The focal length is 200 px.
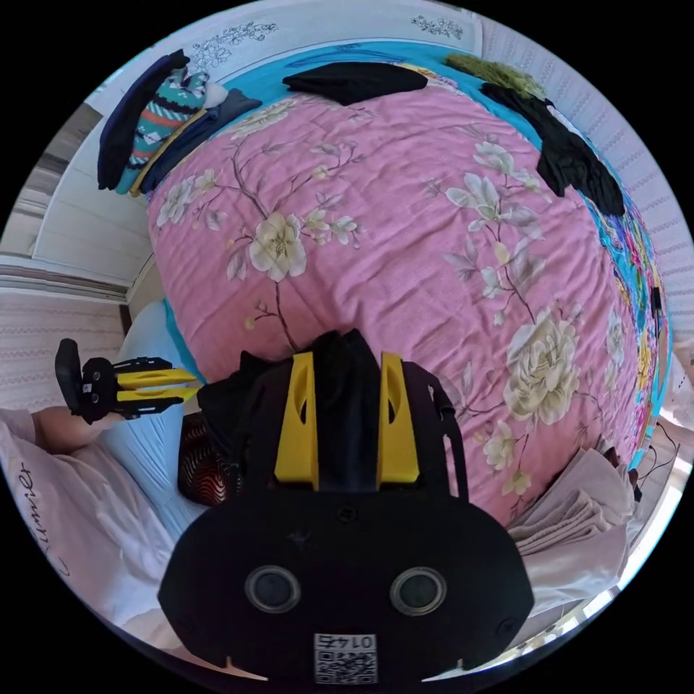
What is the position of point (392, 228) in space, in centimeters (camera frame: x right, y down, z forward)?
(5.8, -16.9, 23.7)

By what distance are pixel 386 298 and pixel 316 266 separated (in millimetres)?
99

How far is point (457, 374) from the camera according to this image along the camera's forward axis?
0.793ft

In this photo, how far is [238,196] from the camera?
244 millimetres

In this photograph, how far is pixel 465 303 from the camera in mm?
244

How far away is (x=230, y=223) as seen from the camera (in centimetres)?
24.9

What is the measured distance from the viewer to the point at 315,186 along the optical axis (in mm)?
234

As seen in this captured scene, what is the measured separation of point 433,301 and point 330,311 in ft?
0.44

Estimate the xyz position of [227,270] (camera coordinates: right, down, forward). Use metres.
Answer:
(-0.183, -0.127, 0.258)

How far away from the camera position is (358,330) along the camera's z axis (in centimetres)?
24.5

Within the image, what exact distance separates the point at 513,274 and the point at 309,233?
308 mm

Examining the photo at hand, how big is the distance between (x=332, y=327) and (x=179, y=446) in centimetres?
52.1

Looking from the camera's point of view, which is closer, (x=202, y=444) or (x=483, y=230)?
(x=483, y=230)

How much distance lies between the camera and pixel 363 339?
0.24 meters

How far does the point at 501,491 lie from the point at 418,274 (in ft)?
1.23

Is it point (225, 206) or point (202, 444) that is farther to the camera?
point (202, 444)

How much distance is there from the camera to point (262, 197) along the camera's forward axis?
0.24m

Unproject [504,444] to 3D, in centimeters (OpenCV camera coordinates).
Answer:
(23.6, 13.6, 23.4)

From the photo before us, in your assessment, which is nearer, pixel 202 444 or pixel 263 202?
pixel 263 202

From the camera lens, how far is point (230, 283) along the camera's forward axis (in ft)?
0.85

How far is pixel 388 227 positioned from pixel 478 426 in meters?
0.30
